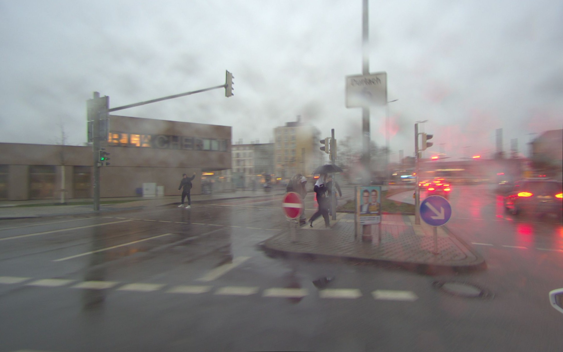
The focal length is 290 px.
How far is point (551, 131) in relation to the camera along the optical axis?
1155 inches

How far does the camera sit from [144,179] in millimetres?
28571

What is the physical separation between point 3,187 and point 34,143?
13.3 ft

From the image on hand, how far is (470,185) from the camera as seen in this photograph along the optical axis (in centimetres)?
538

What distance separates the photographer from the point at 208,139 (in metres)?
32.3

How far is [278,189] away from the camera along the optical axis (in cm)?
670

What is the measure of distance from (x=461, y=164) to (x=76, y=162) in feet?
99.2

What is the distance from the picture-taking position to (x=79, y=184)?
26.1 metres

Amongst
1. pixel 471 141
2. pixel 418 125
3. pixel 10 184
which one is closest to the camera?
pixel 471 141

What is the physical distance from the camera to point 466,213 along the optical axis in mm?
5416

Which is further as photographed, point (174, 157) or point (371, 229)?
point (174, 157)

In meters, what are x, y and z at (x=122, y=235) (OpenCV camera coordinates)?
(-15.41, 5.27, 27.62)

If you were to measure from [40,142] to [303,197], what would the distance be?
27954 mm

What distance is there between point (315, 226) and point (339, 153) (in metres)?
1.78

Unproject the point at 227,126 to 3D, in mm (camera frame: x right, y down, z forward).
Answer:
(-6454, -5708, 33159)

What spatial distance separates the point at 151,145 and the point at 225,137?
7.92 metres

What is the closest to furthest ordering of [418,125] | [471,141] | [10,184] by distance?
[471,141]
[418,125]
[10,184]

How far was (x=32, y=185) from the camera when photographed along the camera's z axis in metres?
24.5

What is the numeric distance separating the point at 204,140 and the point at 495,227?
3008 cm

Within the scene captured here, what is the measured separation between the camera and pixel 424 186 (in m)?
5.74

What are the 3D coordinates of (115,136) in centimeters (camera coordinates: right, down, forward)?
(-1593, -375, 2739)

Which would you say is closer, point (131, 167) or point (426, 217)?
point (426, 217)
